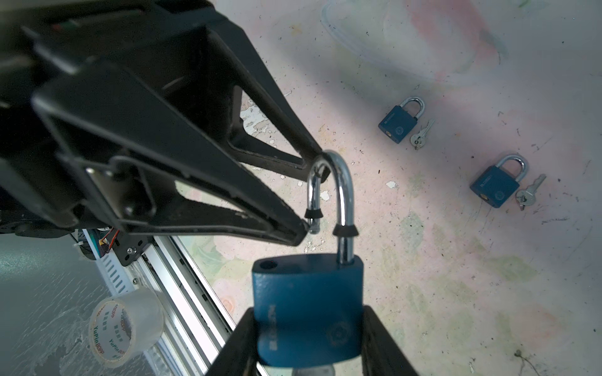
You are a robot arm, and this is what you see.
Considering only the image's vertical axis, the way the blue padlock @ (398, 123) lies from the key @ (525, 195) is up.
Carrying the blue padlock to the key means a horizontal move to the right in the frame.
